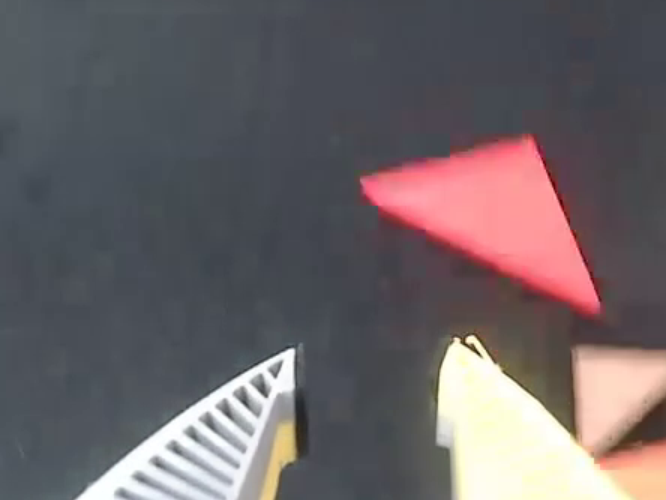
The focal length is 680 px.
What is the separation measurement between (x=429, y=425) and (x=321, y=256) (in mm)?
74

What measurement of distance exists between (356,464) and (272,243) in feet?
0.290

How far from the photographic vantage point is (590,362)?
23.2 centimetres

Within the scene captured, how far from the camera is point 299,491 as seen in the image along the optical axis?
0.228 metres

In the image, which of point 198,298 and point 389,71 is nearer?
point 198,298

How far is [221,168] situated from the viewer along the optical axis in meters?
0.282

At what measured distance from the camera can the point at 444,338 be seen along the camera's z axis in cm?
24.3

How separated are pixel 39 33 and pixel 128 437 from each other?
0.644ft

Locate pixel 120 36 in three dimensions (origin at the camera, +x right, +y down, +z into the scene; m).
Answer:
(-0.098, -0.098, 0.316)

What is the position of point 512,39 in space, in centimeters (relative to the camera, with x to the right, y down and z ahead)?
(7.7, -9.0, 29.3)

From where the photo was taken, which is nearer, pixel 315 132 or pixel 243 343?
pixel 243 343

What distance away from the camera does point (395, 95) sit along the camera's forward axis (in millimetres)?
288

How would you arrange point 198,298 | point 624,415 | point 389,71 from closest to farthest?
point 624,415 → point 198,298 → point 389,71

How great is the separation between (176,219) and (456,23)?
14.9 centimetres

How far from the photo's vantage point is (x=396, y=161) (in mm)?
275

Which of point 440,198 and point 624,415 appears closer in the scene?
point 624,415

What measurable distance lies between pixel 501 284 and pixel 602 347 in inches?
1.57

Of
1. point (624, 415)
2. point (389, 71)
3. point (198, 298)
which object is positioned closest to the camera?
point (624, 415)

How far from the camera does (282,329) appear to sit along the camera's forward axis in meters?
0.251

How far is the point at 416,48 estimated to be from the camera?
0.297 m

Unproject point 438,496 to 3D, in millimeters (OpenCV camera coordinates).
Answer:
(34, 80, 223)

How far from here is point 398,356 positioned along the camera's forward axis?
24.2 centimetres
